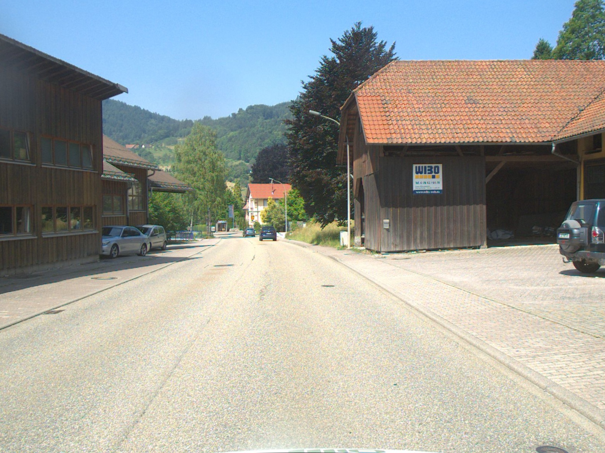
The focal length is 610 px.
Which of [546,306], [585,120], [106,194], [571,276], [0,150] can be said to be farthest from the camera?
[106,194]

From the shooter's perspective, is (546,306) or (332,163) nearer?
(546,306)

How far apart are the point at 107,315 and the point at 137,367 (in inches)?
181

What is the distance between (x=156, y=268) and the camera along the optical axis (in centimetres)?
2355

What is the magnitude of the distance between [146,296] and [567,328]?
8907mm

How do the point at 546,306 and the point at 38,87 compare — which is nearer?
the point at 546,306

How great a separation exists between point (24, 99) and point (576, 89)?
78.9ft

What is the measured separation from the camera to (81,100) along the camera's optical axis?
962 inches

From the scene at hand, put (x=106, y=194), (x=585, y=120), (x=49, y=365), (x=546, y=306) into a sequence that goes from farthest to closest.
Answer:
(x=106, y=194), (x=585, y=120), (x=546, y=306), (x=49, y=365)

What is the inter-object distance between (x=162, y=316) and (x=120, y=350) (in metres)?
2.71

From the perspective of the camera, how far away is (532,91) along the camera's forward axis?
28.7 metres

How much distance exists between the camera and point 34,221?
70.2 feet

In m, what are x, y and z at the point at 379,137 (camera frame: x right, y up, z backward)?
(3.23, 3.56, -25.56)

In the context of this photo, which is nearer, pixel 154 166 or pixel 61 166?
pixel 61 166

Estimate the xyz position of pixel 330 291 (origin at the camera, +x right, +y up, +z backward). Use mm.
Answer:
(645, -1433, -14148)

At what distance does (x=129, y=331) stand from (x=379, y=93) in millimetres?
21546

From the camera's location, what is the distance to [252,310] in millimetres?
10801

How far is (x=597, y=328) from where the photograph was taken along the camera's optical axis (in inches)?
319

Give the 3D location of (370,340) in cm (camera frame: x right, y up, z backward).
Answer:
(92, -145, -818)

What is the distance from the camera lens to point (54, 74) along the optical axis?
21577mm

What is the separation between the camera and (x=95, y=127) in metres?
25.5

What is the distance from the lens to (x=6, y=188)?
780 inches

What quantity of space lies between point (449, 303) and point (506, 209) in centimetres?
2576
